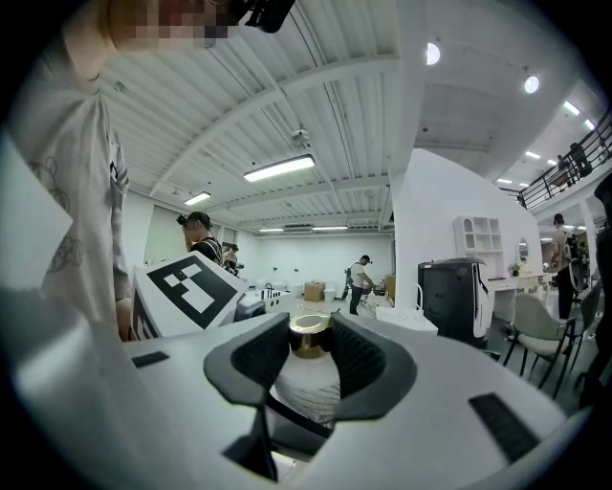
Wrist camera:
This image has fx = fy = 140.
### Which is nearer to us in this shot, pixel (367, 187) or pixel (311, 294)? Tell me briefly.
Looking at pixel (367, 187) and pixel (311, 294), the camera sits closer to pixel (367, 187).

### Which is nearer to us in this shot, pixel (405, 212) or pixel (294, 300)? Tell me briefly.
Looking at pixel (405, 212) and pixel (294, 300), the camera sits closer to pixel (405, 212).

### Which is nearer to us in this shot, pixel (216, 175) or pixel (289, 249)? Tell me briefly.
Looking at pixel (216, 175) and pixel (289, 249), the camera sits closer to pixel (216, 175).

### From this vantage point, how far off is pixel (288, 144)? Tell me briefly.
The distance from the camera to pixel (288, 144) is 172 cm.

